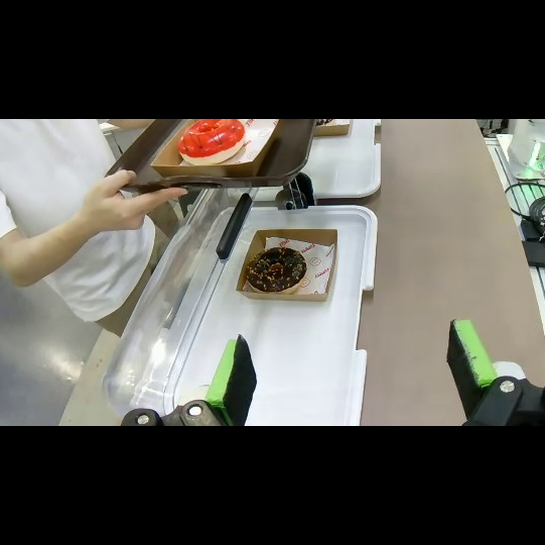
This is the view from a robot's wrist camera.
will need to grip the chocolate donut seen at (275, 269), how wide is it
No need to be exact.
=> 10 centimetres
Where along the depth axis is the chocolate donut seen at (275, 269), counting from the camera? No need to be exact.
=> 56 centimetres
